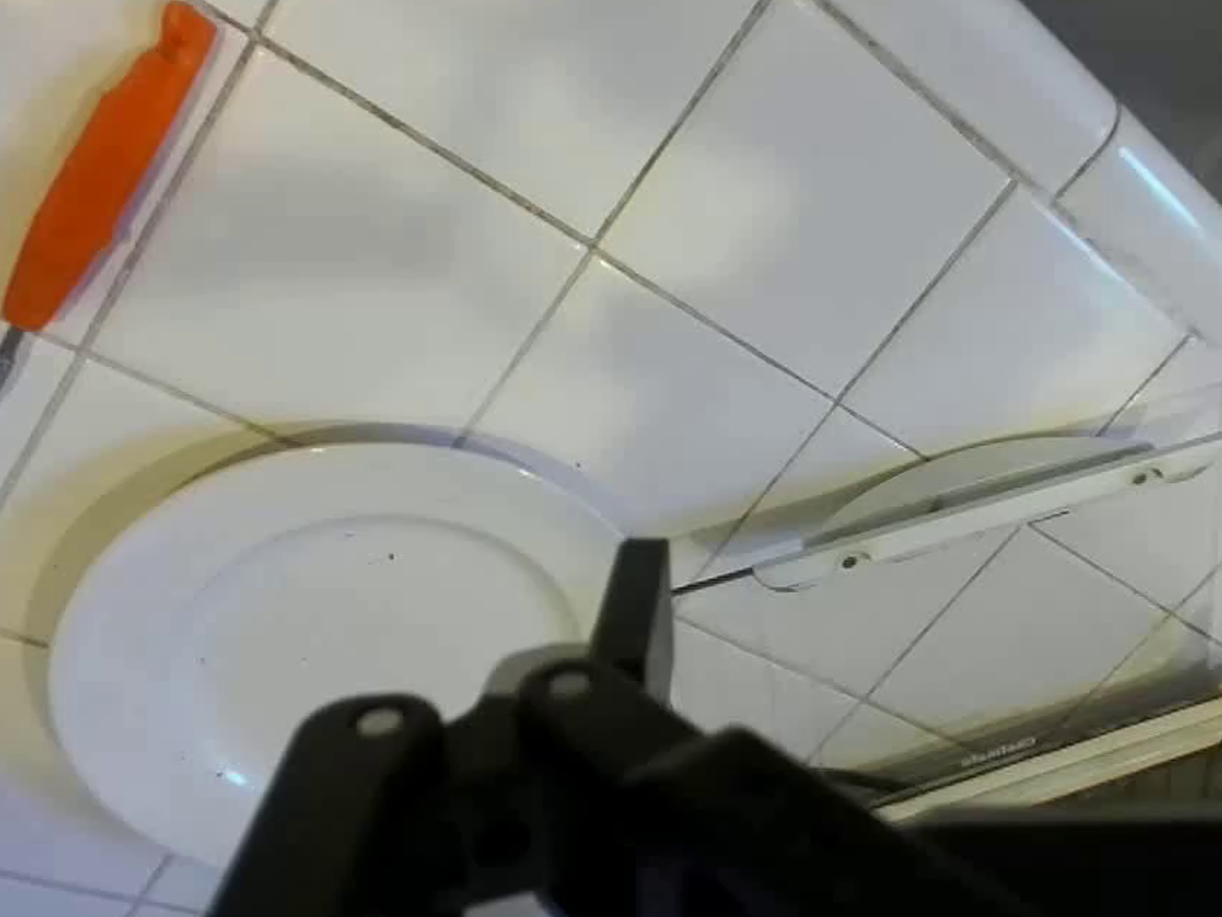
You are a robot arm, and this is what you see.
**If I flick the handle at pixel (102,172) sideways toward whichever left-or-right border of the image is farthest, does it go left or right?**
Right

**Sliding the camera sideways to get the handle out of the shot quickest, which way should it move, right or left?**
Right

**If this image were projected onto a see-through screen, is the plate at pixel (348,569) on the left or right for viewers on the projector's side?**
Left

